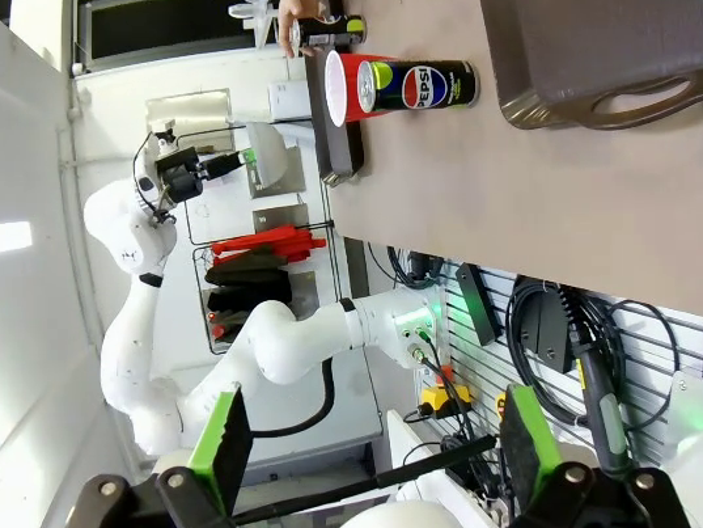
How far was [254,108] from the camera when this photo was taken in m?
4.266

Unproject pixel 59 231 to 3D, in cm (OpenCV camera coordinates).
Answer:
(-241.2, -27.1, 340.4)

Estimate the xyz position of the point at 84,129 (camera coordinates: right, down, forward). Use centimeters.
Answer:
(-250.5, -125.9, 383.9)

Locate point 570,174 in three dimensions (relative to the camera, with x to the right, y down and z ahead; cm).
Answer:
(17.5, -7.2, 34.9)

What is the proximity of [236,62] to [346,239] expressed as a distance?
2024 mm

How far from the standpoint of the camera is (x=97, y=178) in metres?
3.928

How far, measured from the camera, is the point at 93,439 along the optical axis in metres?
3.304

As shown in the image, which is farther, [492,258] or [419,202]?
[419,202]

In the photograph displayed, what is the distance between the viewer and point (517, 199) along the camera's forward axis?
42.8cm

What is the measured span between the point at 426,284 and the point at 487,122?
572 mm

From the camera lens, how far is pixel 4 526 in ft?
5.312

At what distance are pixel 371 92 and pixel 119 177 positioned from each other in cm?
420.9

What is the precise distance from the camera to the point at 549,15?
31.6cm

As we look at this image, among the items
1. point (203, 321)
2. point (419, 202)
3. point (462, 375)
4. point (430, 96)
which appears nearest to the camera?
point (430, 96)

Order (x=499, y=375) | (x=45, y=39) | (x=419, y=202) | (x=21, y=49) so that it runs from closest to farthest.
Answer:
1. (x=419, y=202)
2. (x=499, y=375)
3. (x=21, y=49)
4. (x=45, y=39)

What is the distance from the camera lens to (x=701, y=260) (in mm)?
237

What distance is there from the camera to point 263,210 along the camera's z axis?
172.04 inches

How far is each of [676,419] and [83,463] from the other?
12.227 ft

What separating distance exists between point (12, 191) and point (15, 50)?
1.035 meters

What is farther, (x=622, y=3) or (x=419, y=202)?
(x=419, y=202)

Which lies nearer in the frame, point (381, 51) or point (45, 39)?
point (381, 51)

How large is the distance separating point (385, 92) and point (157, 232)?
1.813ft

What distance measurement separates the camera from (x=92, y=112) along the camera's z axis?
384.1 cm
